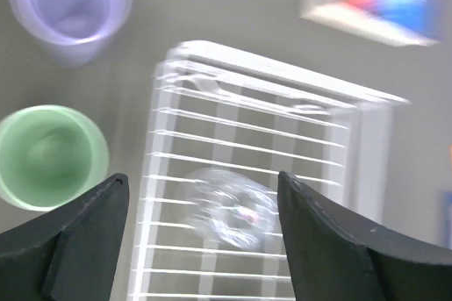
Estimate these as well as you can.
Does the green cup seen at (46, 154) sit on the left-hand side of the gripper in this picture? Yes
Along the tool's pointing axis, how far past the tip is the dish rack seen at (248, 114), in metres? 0.257 metres
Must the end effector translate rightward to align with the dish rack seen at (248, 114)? Yes
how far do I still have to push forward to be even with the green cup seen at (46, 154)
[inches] 6.3 inches
